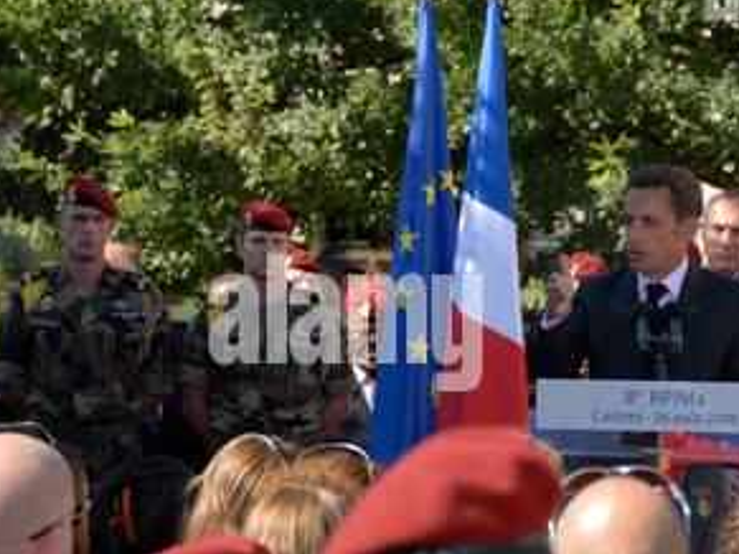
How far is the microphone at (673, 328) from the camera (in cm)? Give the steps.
Edges: (671, 302), (675, 354)
True size parallel to the image plane ≈ 16.0 cm
Size in the image = √((675 − 671)² + (354 − 302)²) = 52 px
Focal length ≈ 3920 px
Depth = focal length × true size / size in the image = 3920 × 16.0 / 52 = 1206.2 cm
